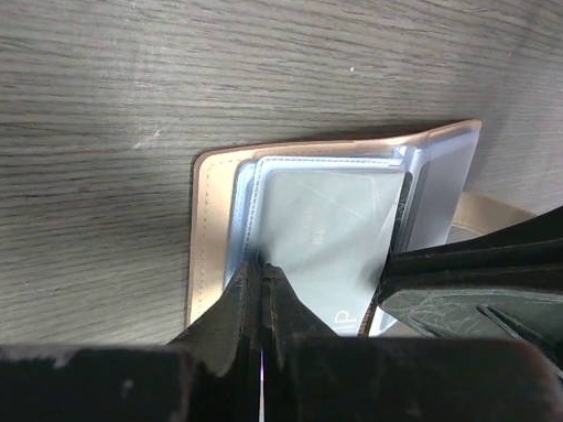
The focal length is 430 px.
Quick one: depth of the spot at pixel (562, 412) (metres)?
0.031 m
Ranking the spot at pixel (489, 101) and the spot at pixel (122, 234) by distance from the camera, which comes out farther?
the spot at pixel (489, 101)
How distant is the spot at pixel (152, 33) from the spot at pixel (23, 101) (metres)?
0.032 m
In this picture, how far from the camera is the spot at pixel (152, 33) (metres)?
0.100 m
Depth reading at the spot at pixel (23, 101) (metres)?
0.090 m
